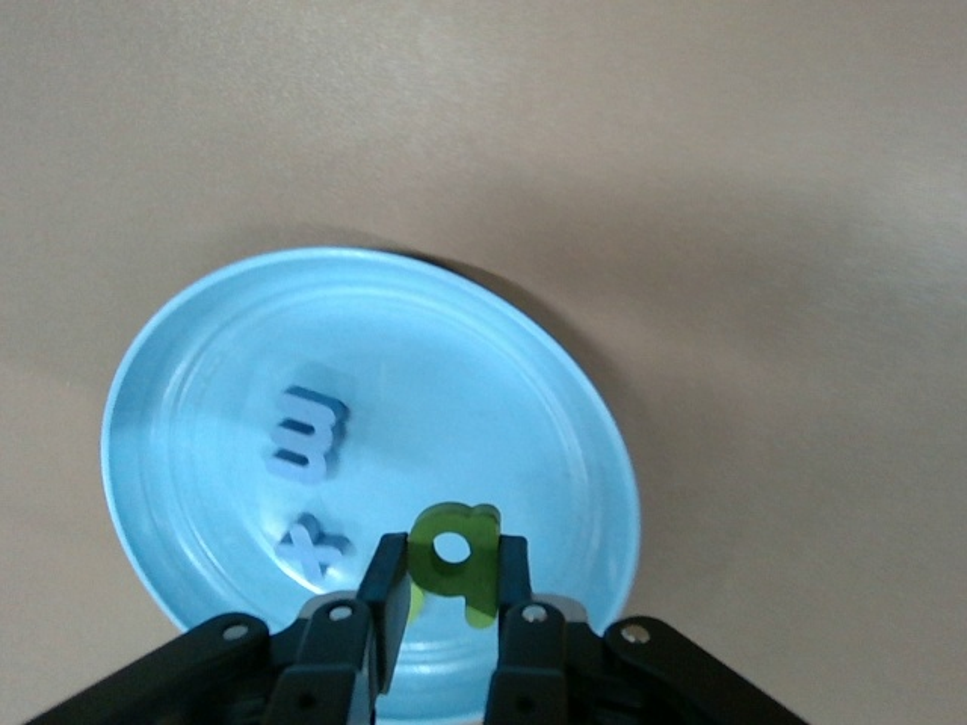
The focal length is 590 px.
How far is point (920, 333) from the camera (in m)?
0.193
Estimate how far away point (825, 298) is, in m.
0.192
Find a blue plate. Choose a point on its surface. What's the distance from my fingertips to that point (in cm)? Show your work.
Where the fingertips would meet: pixel (451, 590), depth ~ 16.4 cm
Blue plate: pixel (373, 361), depth ~ 21.5 cm
Forward = object depth - fingertip depth = 21.5 - 16.4 = 5.1 cm
Right of the fingertips ~ -3.2 cm
Down from the fingertips ~ -6.5 cm
Distance = sqrt(forward**2 + right**2 + down**2) = sqrt(5.1**2 + (-3.2)**2 + (-6.5)**2) = 8.9 cm
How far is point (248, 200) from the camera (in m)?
0.205
